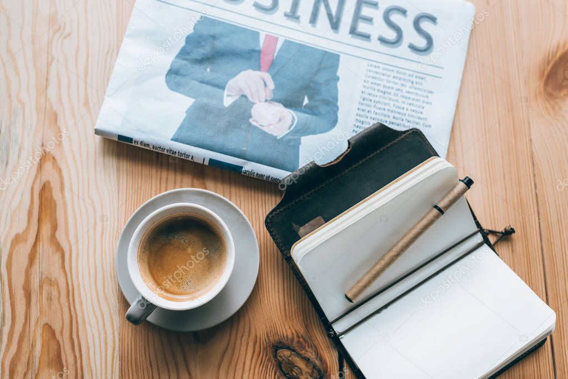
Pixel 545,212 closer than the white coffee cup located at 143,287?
no
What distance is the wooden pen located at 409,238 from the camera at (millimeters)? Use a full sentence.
The z-distance from the camera to the wooden pen located at 409,238 is 528 millimeters.
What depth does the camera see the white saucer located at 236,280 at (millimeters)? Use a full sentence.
The z-distance from the camera to the white saucer located at 236,280 is 545 millimeters.
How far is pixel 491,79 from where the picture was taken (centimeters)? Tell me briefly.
Pixel 491,79 has a depth from the camera of 60.3 centimeters.
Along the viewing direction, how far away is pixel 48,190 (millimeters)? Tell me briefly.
The camera is separated from pixel 48,190 by 569 millimeters.
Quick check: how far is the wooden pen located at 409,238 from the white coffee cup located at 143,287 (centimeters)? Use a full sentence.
The distance from the wooden pen located at 409,238 to the white coffee cup located at 143,287 is 23.8 centimeters.
